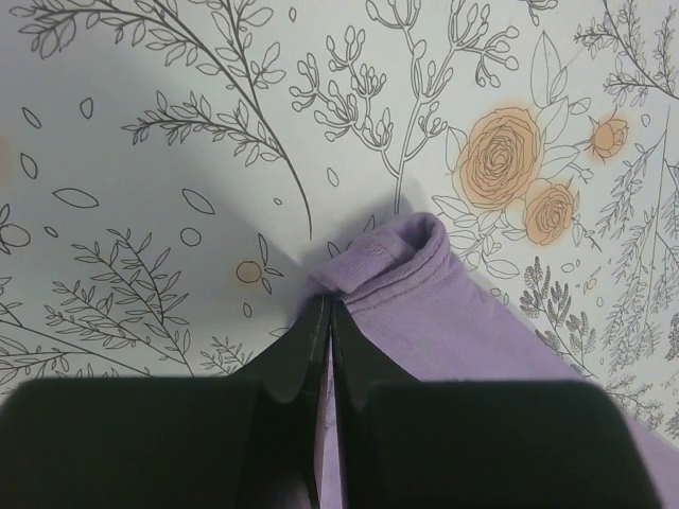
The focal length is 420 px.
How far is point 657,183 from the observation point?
195 millimetres

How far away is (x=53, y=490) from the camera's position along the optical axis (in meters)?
0.03

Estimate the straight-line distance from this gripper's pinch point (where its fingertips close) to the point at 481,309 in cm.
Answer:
7.2

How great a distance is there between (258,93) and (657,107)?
17.1cm

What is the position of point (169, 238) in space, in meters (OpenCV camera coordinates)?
(-0.049, -0.006, 0.125)

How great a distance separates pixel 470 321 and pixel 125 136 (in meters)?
0.15

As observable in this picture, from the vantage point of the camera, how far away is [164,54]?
10.6cm

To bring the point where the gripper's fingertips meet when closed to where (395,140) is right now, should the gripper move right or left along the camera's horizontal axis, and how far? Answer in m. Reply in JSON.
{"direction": "right", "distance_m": 0.023}

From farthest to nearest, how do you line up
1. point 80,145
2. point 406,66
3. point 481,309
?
1. point 481,309
2. point 406,66
3. point 80,145

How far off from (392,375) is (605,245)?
17.1 centimetres

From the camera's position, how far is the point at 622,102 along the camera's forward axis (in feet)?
0.55

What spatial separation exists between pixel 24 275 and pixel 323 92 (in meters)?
0.10

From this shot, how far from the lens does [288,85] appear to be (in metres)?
0.12

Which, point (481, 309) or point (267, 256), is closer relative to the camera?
point (267, 256)

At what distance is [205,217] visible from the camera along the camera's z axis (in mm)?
126

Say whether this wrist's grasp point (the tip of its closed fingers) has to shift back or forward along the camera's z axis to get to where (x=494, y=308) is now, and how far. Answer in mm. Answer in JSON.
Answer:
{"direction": "forward", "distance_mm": 34}

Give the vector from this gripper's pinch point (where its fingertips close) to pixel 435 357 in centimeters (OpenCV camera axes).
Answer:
(4.6, 2.5, 3.0)

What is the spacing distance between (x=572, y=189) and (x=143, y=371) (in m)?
0.18

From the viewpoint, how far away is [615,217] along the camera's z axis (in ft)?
0.64

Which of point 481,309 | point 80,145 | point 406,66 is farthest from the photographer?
point 481,309

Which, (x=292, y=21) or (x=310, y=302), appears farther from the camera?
(x=310, y=302)

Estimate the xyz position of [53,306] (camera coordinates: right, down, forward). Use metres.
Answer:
(-0.082, 0.014, 0.121)

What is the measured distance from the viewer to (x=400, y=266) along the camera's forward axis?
15.1 cm

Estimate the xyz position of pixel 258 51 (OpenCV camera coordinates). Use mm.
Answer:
(-20, -57, 114)

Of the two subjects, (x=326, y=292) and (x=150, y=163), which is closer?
(x=150, y=163)

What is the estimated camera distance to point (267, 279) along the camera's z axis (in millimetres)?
142

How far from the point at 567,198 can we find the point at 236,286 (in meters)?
0.14
